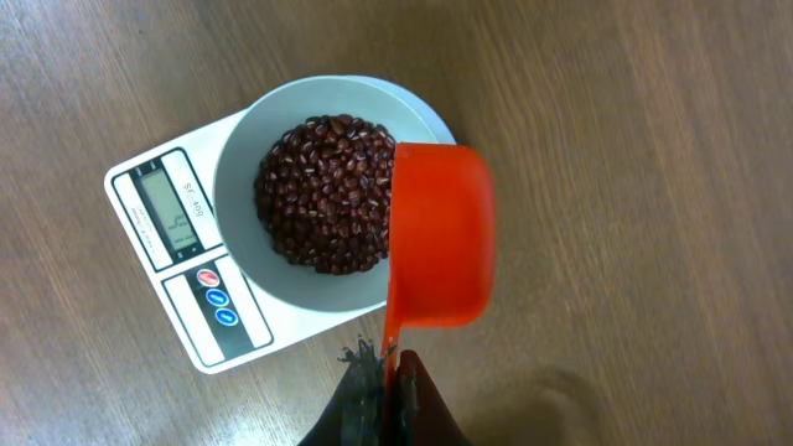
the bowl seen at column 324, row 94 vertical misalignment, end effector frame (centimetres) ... up: 4
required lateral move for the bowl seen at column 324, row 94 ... left
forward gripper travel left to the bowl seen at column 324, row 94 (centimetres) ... 15
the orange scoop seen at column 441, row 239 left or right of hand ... right
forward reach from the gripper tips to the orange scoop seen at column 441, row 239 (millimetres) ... 13
